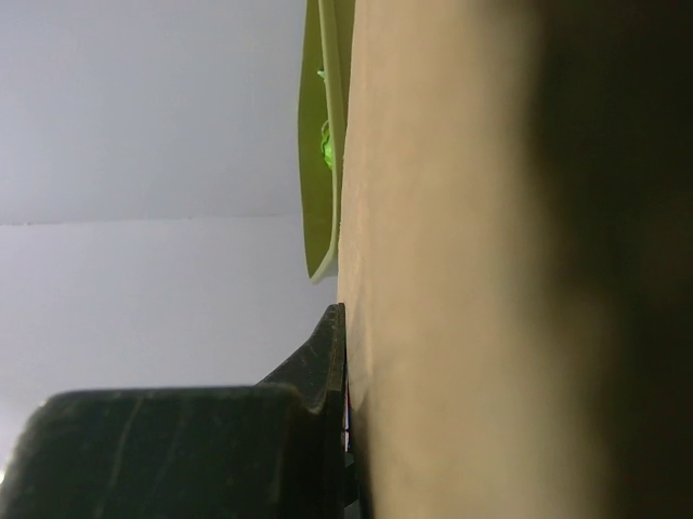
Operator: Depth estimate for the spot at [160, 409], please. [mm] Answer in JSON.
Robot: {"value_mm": 33}
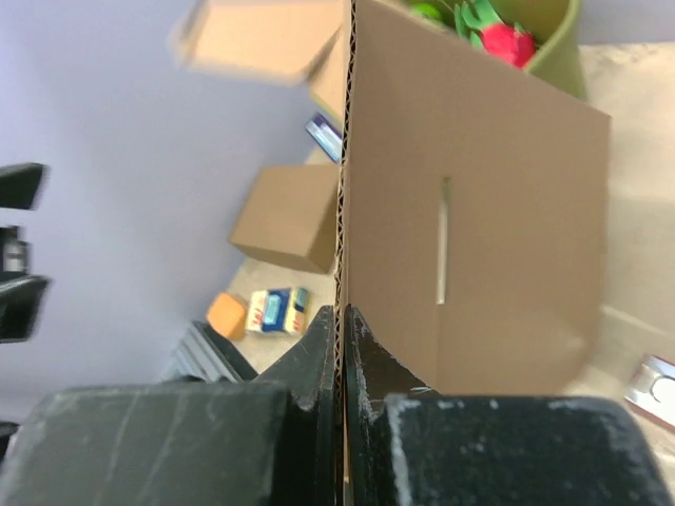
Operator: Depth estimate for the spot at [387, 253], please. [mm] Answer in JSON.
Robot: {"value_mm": 169}
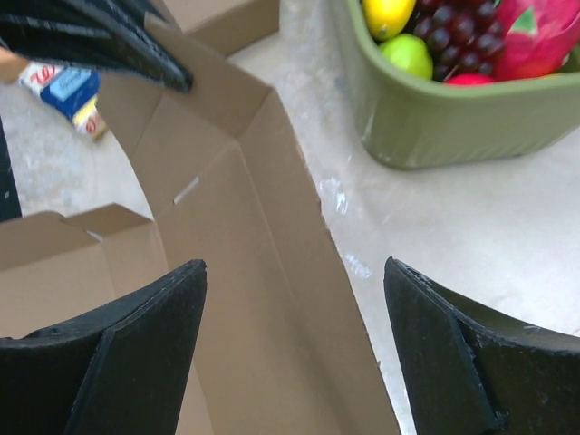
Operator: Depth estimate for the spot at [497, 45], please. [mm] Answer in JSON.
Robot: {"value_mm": 336}
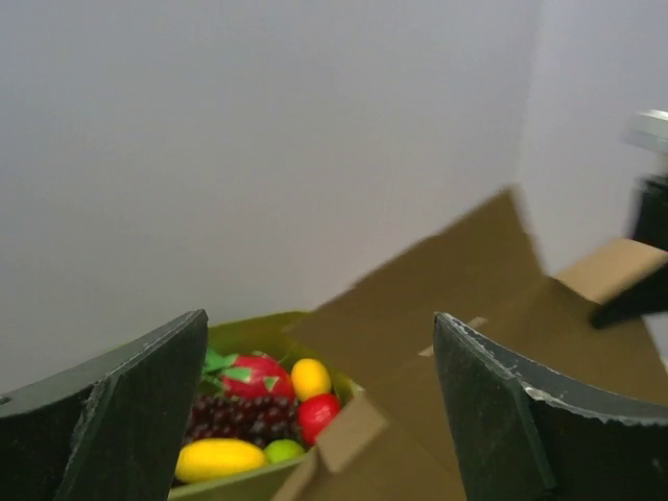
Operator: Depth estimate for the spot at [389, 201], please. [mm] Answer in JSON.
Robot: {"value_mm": 815}
